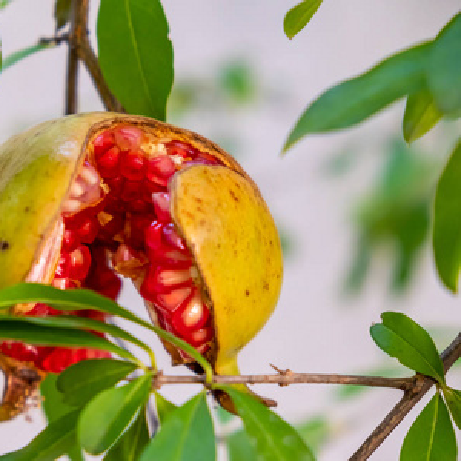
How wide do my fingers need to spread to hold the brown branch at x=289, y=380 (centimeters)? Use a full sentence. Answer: A grasp on the brown branch at x=289, y=380 requires a jaw opening of about 0.3 cm.
